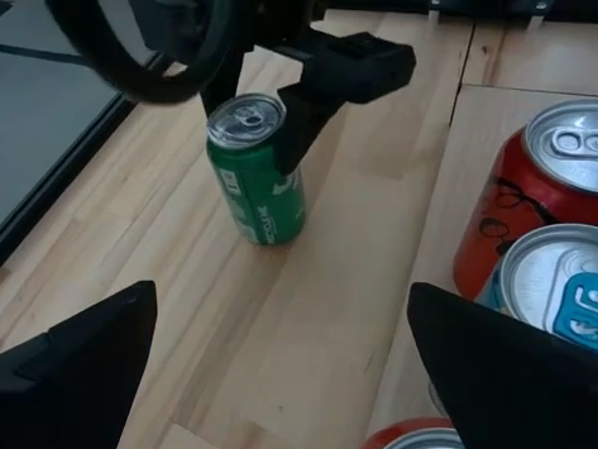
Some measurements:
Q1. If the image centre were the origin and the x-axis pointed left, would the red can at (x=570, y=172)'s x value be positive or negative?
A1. Negative

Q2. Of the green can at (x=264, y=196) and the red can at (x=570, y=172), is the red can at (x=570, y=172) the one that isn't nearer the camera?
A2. No

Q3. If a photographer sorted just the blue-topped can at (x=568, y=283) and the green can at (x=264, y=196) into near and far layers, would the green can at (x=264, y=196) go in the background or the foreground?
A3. The background

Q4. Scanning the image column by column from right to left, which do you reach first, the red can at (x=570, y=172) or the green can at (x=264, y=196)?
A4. The red can

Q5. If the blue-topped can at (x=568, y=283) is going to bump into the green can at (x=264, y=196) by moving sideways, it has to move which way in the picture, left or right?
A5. Left

